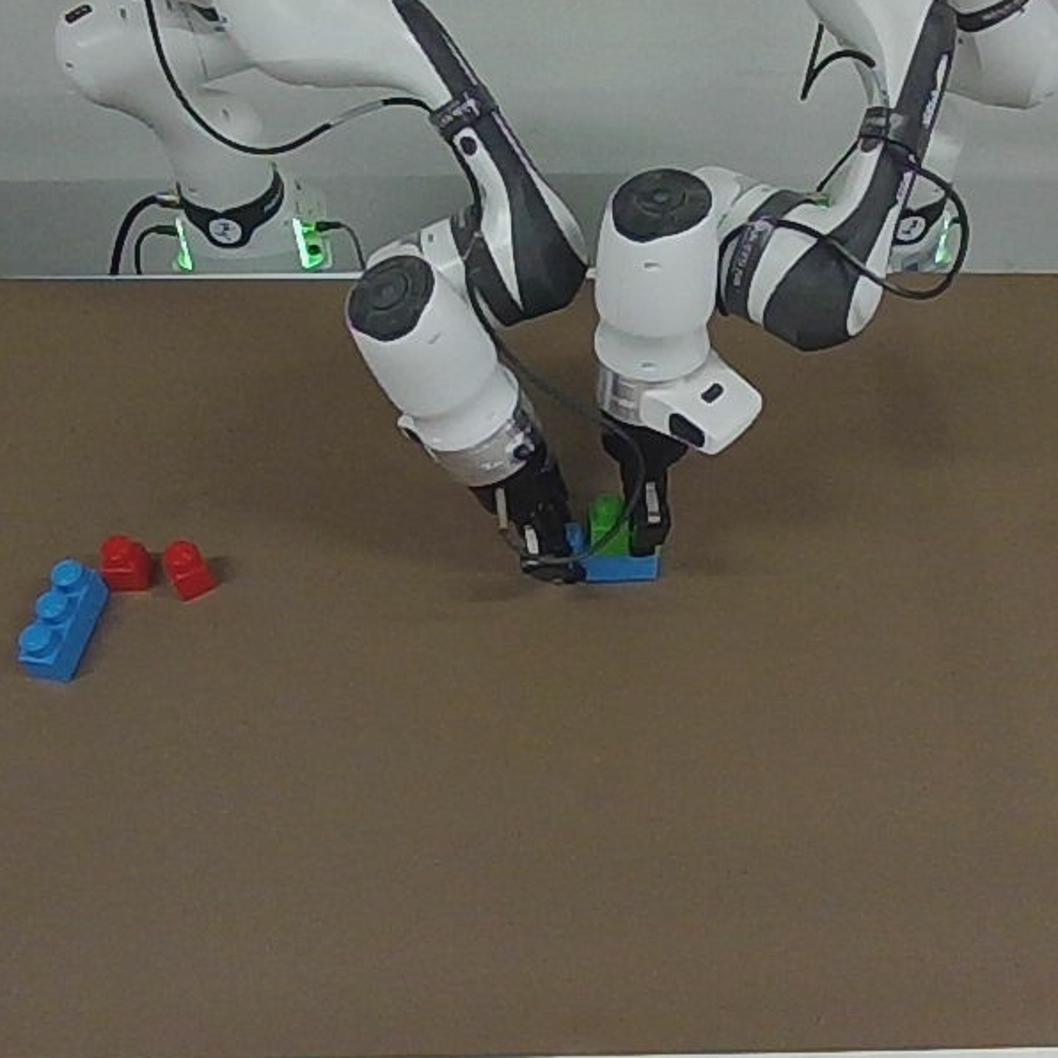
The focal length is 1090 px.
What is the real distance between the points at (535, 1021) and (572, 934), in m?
0.067
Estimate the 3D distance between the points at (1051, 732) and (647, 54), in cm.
124.0
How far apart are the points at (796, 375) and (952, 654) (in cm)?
34.9
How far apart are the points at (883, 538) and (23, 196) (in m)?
1.618
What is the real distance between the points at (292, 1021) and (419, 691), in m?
0.270
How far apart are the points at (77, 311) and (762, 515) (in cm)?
77.5
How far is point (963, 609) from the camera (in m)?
0.997
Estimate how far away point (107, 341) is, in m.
1.169
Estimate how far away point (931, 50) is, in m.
0.751
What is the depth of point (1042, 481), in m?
1.080
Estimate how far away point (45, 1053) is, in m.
0.775
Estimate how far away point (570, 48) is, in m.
1.709
